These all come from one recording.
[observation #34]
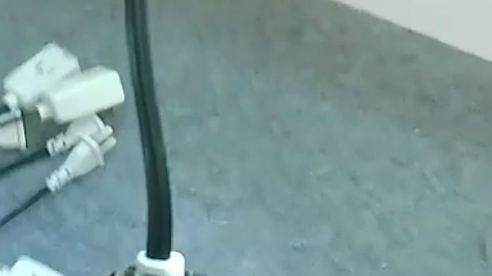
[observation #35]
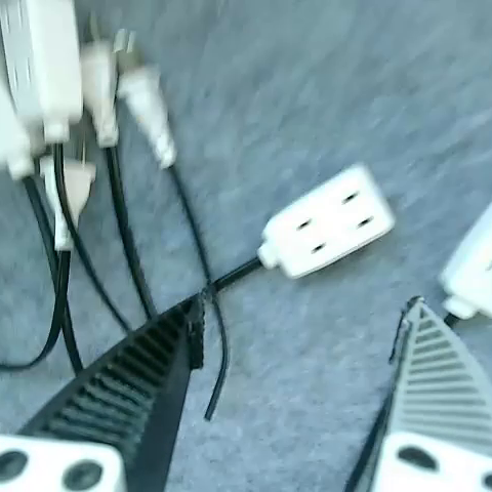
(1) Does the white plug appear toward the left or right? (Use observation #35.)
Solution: right
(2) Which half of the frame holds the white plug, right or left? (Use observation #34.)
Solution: left
